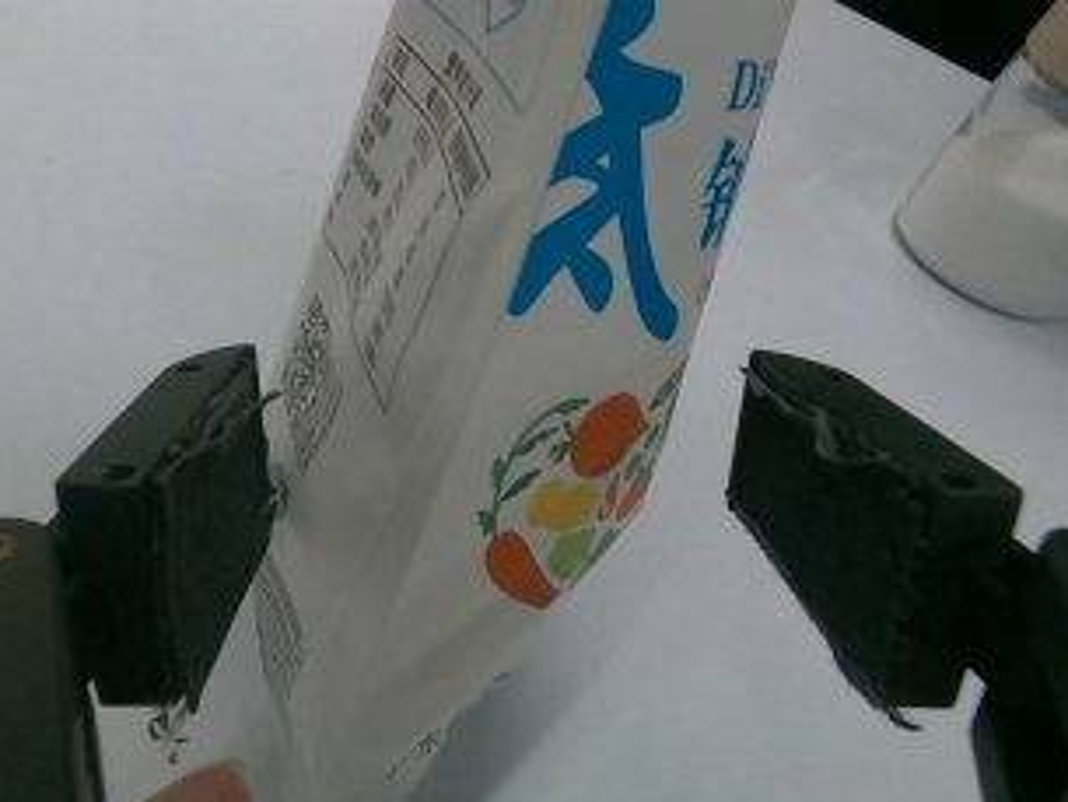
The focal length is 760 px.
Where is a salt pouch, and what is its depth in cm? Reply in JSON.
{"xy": [481, 376], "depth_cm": 8.6}
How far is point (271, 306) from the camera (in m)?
0.212
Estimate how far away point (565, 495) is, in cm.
10.2
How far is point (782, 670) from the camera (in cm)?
17.1
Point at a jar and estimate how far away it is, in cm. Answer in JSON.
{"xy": [1052, 190], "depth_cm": 26.1}
